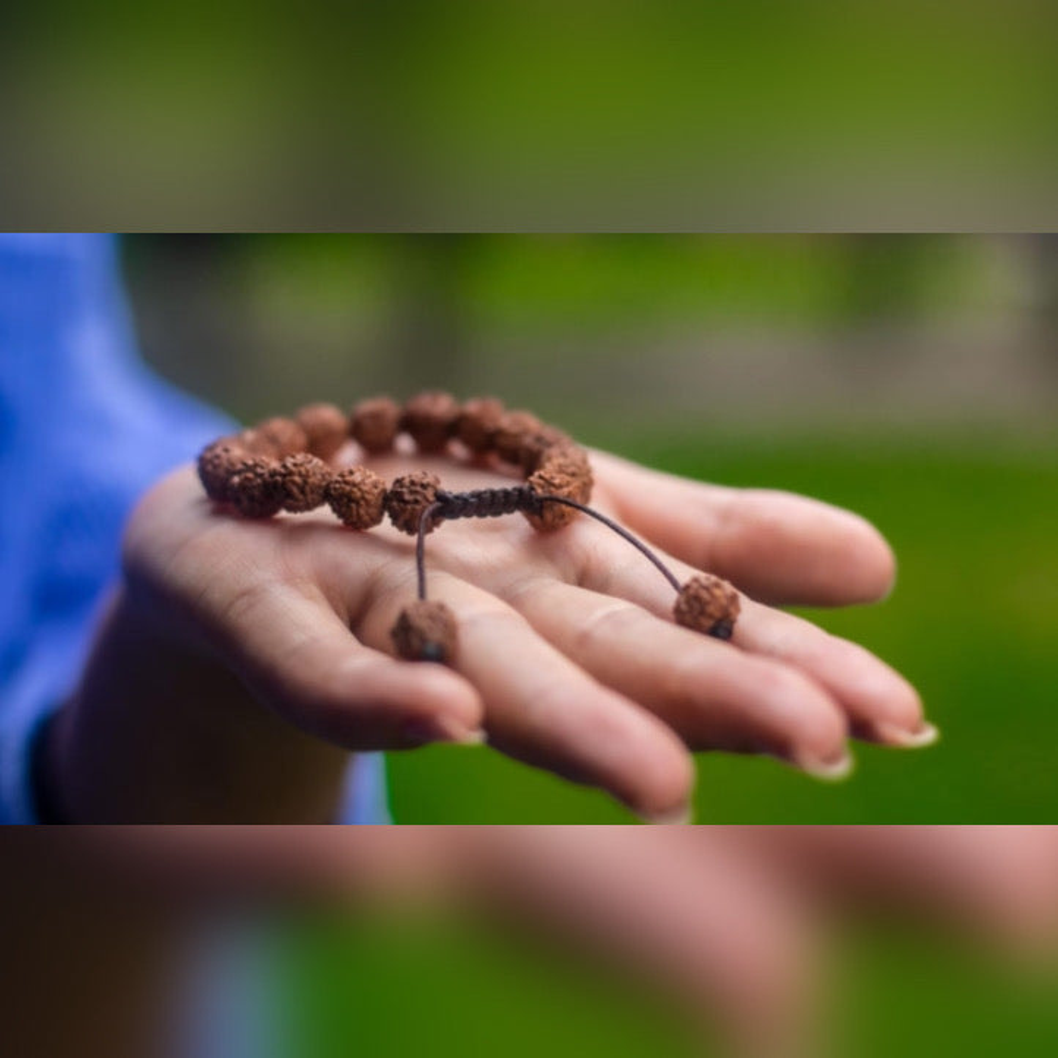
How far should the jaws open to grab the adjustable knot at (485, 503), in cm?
About 0.5 centimetres.
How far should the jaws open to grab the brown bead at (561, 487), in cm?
About 1.1 centimetres.
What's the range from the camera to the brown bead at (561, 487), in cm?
About 30.9 centimetres.
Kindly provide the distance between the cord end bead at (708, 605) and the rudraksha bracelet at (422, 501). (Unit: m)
About 0.056 metres.
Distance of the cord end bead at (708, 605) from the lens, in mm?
About 271 millimetres.
